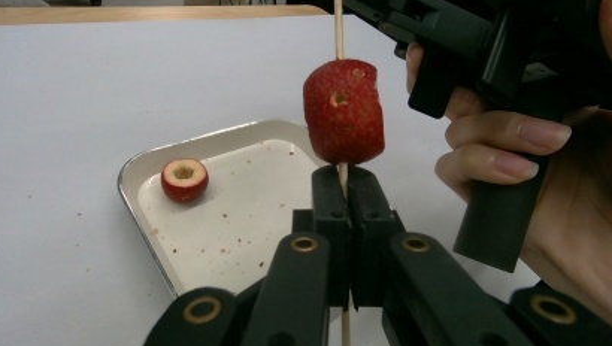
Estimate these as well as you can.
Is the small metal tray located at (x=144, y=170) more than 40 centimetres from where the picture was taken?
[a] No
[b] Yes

[a] No

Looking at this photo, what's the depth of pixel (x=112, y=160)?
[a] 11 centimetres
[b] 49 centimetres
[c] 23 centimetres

[c] 23 centimetres

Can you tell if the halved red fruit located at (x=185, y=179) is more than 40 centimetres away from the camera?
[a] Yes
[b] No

[b] No

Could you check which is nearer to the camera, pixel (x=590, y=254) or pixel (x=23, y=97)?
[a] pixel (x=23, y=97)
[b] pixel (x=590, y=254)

[b] pixel (x=590, y=254)

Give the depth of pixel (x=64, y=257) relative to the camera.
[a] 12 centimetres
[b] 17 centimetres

[b] 17 centimetres

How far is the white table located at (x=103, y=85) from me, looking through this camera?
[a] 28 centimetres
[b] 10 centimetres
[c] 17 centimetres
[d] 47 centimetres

[a] 28 centimetres

